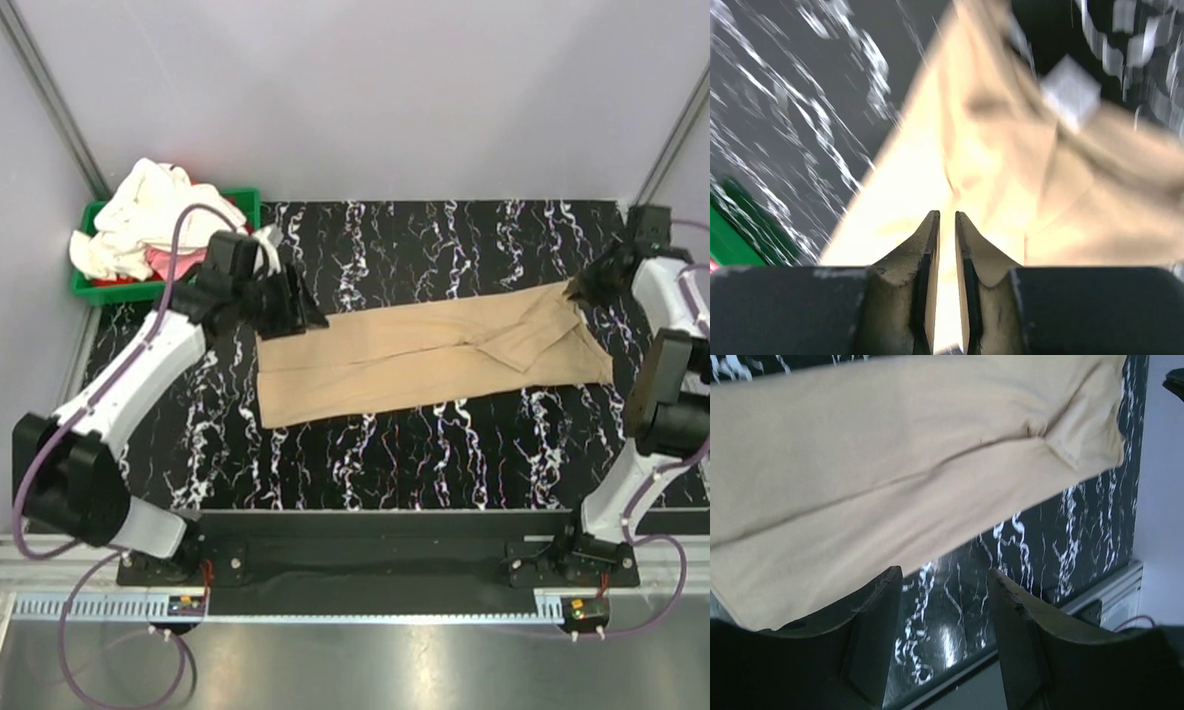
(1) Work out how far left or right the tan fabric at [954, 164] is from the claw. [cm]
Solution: 0.6 cm right
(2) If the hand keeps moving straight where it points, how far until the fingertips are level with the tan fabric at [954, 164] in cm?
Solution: 9.1 cm
